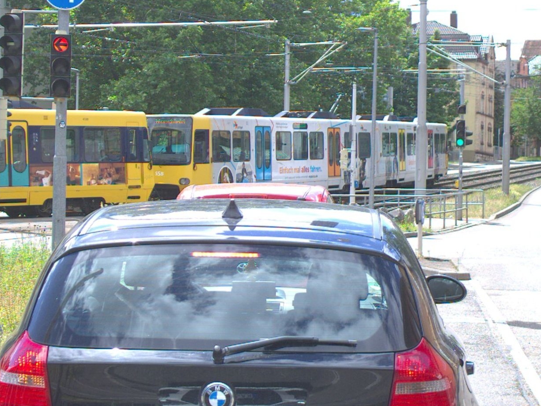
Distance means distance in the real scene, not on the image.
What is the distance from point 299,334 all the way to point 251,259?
0.42 m

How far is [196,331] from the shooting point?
5.66 metres

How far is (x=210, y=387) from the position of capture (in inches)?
173

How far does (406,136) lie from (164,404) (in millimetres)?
68571

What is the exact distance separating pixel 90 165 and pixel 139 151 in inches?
81.3

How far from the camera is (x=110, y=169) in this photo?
49039mm

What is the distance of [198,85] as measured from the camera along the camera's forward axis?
238 ft

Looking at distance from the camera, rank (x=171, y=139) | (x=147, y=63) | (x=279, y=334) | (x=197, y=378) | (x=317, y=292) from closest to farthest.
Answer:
(x=197, y=378) → (x=279, y=334) → (x=317, y=292) → (x=171, y=139) → (x=147, y=63)

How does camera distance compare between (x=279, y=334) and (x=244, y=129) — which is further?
(x=244, y=129)

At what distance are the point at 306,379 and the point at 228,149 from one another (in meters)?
49.5

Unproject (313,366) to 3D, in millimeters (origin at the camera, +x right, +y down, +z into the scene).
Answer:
(124, 472, 4404)

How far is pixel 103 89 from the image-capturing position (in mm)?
75039

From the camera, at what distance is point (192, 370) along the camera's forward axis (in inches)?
178

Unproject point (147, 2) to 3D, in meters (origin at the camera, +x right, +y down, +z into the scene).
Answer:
(-6.45, -10.38, 78.89)

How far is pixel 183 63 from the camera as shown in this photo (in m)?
70.4

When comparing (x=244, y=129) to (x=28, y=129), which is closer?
(x=28, y=129)

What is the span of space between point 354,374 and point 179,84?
66403mm

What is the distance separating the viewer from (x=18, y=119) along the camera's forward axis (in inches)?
1594

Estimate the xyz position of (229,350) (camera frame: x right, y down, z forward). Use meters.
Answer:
(-0.12, 0.45, 4.60)

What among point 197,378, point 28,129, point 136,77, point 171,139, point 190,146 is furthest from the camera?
point 136,77

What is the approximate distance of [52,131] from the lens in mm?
47592

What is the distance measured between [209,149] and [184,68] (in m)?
18.8

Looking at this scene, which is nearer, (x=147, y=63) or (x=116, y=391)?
(x=116, y=391)
